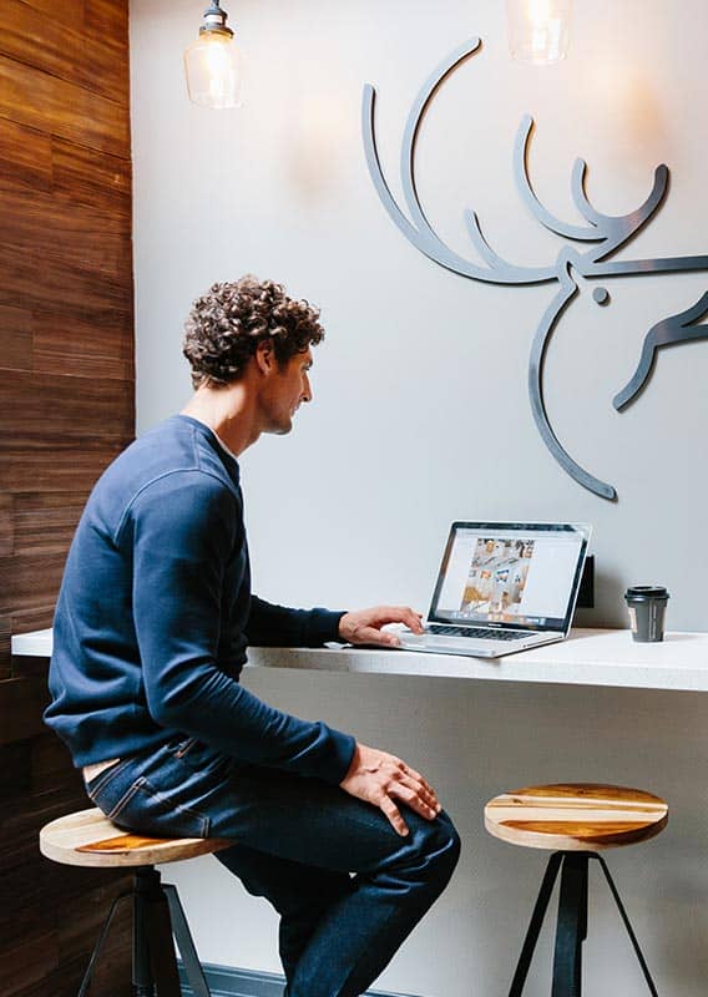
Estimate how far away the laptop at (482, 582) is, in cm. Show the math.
Edges: (398, 632), (569, 632)
Actual size ~ 33.3 cm
Apparent size = 569 - 398 = 171 px
Focal length ~ 1220 px
Depth = focal length * actual size / apparent size = 1220 * 33.3 / 171 = 237.6 cm
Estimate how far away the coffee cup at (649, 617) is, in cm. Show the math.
Edges: (647, 585), (647, 643)
Actual size ~ 10.3 cm
Apparent size = 643 - 585 = 58 px
Depth = focal length * actual size / apparent size = 1220 * 10.3 / 58 = 216.7 cm
